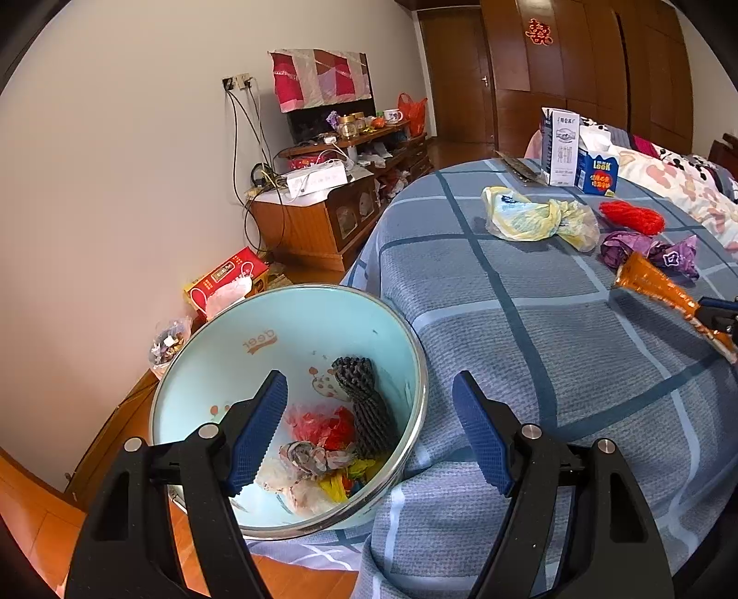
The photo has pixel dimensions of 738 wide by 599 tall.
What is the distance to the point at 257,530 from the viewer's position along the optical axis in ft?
0.345

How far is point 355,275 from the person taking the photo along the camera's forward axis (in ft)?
1.650

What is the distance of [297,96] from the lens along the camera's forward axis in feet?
3.635

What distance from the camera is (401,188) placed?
5.733 ft

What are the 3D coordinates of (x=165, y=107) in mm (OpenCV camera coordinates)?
(-854, -822, 736)

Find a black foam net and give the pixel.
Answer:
(369,410)

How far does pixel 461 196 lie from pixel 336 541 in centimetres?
46.9

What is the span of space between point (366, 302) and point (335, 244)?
104.5cm

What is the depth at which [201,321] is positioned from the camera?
1.121m

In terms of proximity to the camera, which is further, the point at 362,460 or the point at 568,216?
the point at 362,460

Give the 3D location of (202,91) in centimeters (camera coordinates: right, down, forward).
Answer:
(-76.3, -96.2, 85.1)

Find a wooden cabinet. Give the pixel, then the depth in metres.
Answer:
[318,221], 1.180 metres

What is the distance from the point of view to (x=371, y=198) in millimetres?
1431

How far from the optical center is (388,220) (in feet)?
1.047

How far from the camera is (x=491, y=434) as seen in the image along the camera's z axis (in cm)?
7.4

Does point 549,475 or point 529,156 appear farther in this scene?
point 529,156

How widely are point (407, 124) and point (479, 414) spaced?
1980 mm

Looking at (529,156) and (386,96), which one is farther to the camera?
(386,96)

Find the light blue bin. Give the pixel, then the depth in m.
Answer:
[222,369], 0.260 m

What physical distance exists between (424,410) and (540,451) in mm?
94
